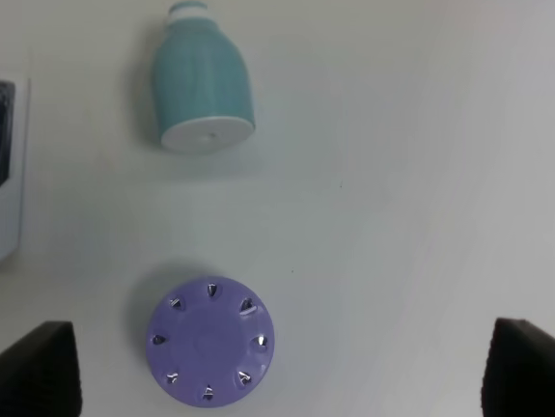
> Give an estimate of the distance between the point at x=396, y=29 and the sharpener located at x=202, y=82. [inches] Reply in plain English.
The distance from the point at x=396, y=29 to the sharpener located at x=202, y=82 is 7.5 in.
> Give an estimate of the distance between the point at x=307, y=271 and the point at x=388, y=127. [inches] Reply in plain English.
The distance from the point at x=307, y=271 to the point at x=388, y=127 is 4.9 in.
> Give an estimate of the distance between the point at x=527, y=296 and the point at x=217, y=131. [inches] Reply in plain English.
The distance from the point at x=527, y=296 to the point at x=217, y=131 is 9.6 in.
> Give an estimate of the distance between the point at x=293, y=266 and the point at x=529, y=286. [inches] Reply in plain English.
The distance from the point at x=293, y=266 to the point at x=529, y=286 is 6.6 in.
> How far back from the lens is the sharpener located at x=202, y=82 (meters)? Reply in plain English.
In camera coordinates, the sharpener located at x=202, y=82 has a depth of 0.344 m.
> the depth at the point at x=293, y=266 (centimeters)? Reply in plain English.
From the viewpoint of this photo, the point at x=293, y=266 is 41.2 cm away.
